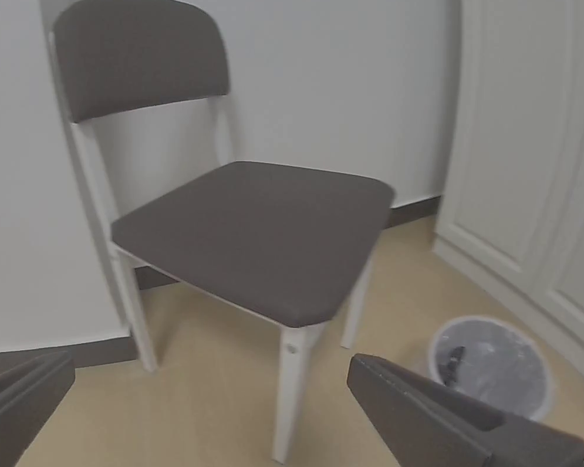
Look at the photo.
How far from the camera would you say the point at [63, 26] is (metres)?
about 0.280 metres
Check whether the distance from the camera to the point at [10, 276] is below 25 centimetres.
no
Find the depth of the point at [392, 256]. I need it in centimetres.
about 113.2 centimetres
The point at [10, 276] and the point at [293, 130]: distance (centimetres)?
about 84.0 centimetres
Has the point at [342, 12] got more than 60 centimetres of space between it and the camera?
yes
